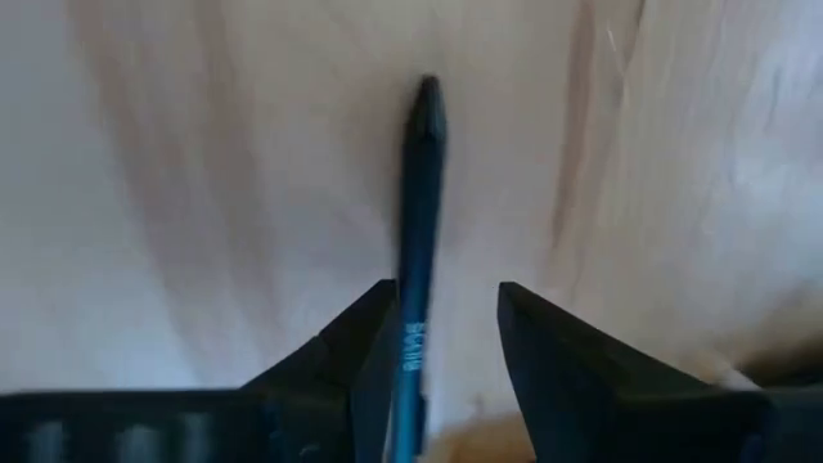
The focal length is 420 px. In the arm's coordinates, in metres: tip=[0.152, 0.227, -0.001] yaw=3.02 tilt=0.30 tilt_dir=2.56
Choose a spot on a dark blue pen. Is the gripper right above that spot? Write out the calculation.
Dark blue pen: at (421, 193)
Going straight down, the gripper lands at: (428, 262)
Offset right in the image ≈ -0.004 m
Offset up in the image ≈ 0.026 m
Image right, in the arm's axes = (cos(yaw), sin(yaw)) = (cos(3.02), sin(3.02)) = (-0.993, 0.121)
Image up, in the arm's axes = (-sin(yaw), cos(yaw)) = (-0.121, -0.993)
Move = offset right * image right + offset up * image up = -0.004 * (-0.993, 0.121) + 0.026 * (-0.121, -0.993) = (0.001, -0.026) m
New position = tip + move = (0.152, 0.227) + (0.001, -0.026) = (0.153, 0.201) m
Distance to move = sqrt(0.001^2 + (-0.026)^2) = 0.026 m
Lined up (within 0.02 m)? 0.026 >= 0.02, so no
